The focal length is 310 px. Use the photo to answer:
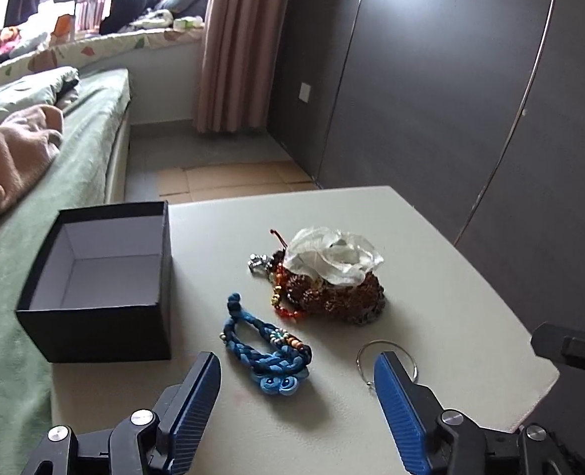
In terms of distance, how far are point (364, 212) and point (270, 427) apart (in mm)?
290

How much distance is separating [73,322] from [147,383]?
0.066 m

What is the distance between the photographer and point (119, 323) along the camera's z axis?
6.17 inches

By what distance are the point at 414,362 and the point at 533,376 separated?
147 mm

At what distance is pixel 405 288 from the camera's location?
29.1 cm

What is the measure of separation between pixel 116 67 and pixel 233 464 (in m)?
1.781

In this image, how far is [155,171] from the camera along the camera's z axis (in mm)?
1296

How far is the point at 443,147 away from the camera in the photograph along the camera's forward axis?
73.5 centimetres

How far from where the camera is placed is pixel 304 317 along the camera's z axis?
245mm

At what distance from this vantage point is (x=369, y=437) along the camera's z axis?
0.168 m

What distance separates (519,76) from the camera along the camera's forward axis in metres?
0.480

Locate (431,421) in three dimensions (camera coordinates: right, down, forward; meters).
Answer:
(0.038, 0.048, 0.065)

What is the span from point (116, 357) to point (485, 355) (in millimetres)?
312

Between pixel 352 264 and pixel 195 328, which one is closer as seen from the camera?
pixel 195 328

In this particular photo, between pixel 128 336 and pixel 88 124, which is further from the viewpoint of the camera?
pixel 88 124

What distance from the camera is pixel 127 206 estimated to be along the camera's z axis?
0.762 ft

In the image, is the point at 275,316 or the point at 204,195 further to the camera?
the point at 204,195

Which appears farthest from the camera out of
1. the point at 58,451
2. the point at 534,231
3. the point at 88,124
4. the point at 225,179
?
the point at 225,179

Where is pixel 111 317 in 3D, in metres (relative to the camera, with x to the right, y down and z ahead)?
(-0.105, 0.043, 0.152)

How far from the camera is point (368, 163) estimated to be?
1.036 metres

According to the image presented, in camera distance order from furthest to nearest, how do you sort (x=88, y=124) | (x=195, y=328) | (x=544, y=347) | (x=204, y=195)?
(x=204, y=195) → (x=88, y=124) → (x=195, y=328) → (x=544, y=347)

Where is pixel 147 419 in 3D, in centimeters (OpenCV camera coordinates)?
(-3.9, 4.7, 6.4)

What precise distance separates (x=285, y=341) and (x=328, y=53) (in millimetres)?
1293
